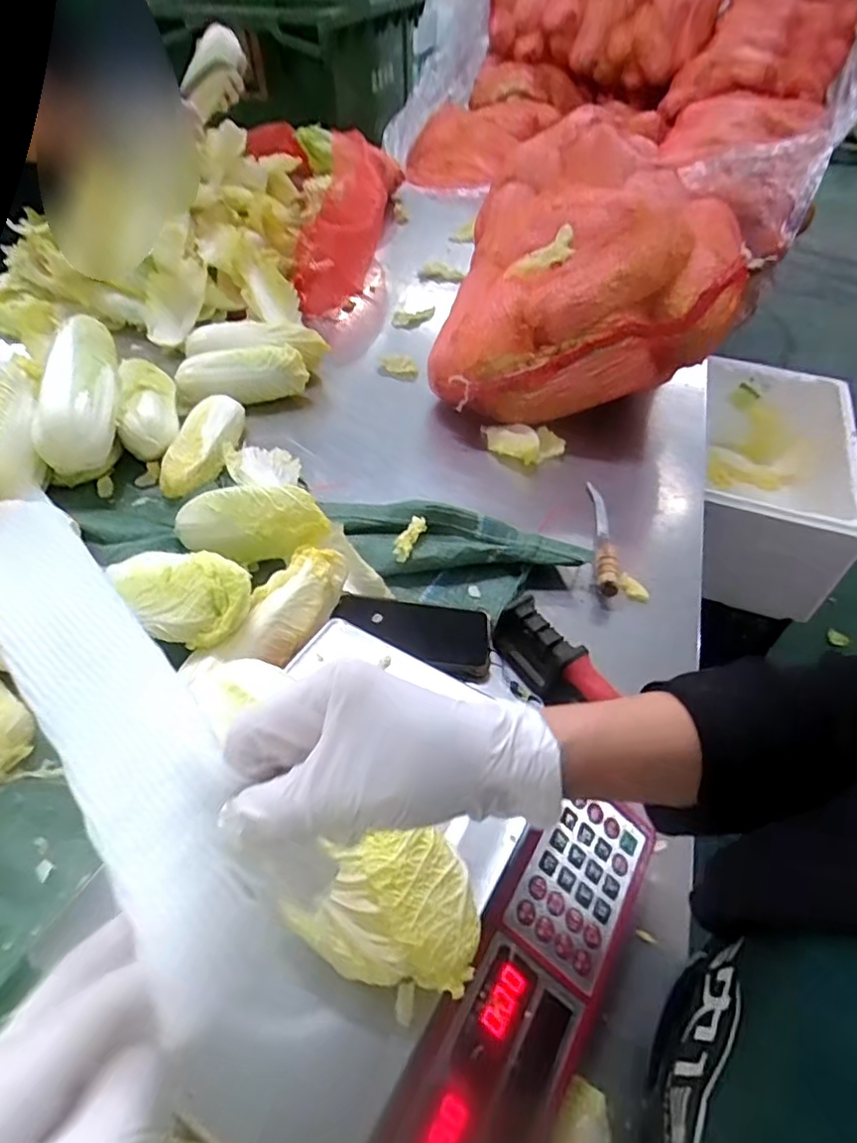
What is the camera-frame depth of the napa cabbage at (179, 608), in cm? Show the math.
Edges: (108, 577), (250, 577)
Physical size across the view ≈ 13.3 cm
Size in the image = 250 − 108 = 142 px
Focal length ≈ 610 px
Depth = focal length × physical size / size in the image = 610 × 13.3 / 142 = 57.1 cm
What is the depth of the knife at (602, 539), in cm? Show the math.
Edges: (595, 488), (605, 597)
Physical size across the view ≈ 13.2 cm
Size in the image = √((605 − 595)² + (597 − 488)²) = 109 px
Depth = focal length × physical size / size in the image = 610 × 13.2 / 109 = 73.9 cm
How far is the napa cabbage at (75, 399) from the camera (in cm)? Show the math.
Edges: (81, 314), (71, 485)
Physical size across the view ≈ 21.1 cm
Size in the image = √((81 − 71)² + (485 − 314)²) = 171 px
Depth = focal length × physical size / size in the image = 610 × 21.1 / 171 = 75.3 cm
